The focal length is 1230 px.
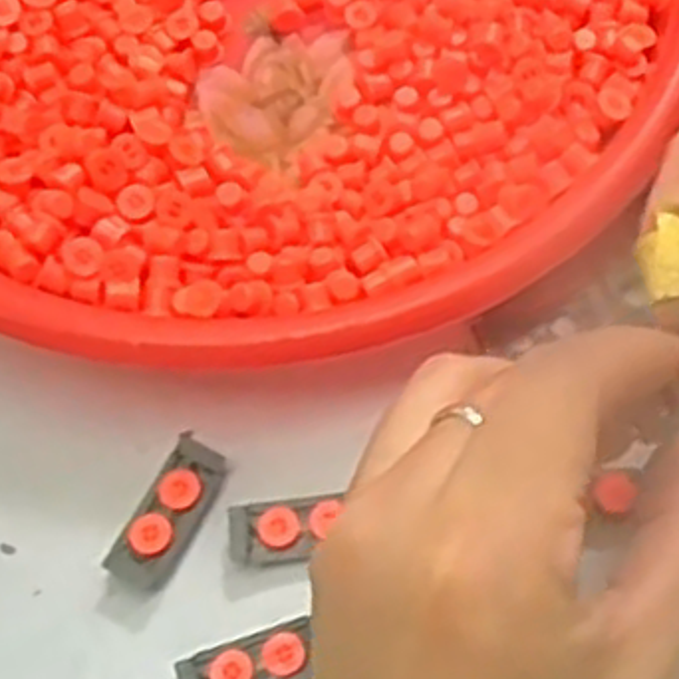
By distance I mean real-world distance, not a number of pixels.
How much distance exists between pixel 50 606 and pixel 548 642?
0.15m

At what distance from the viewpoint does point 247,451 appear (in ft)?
0.99

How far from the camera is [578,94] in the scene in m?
0.32

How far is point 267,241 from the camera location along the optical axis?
30.8 centimetres

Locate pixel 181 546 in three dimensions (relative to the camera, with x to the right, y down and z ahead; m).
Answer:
(-0.036, 0.048, 0.293)

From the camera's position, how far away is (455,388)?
22.9 centimetres

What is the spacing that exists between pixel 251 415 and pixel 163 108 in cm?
8.5

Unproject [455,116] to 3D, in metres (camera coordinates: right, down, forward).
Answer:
(0.031, -0.059, 0.323)

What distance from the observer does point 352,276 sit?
30.1 cm

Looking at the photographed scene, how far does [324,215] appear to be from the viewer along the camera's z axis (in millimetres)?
312

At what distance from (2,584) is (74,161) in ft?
0.34

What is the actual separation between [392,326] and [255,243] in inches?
1.91

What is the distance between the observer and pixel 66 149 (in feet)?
1.03

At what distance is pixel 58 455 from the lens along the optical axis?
0.31 m

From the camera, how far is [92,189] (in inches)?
12.17

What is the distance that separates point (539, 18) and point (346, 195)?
0.08 metres

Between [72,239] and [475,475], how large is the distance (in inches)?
5.77

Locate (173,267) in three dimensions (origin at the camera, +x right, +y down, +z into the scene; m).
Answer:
(-0.040, -0.018, 0.302)

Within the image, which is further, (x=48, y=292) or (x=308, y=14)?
(x=308, y=14)
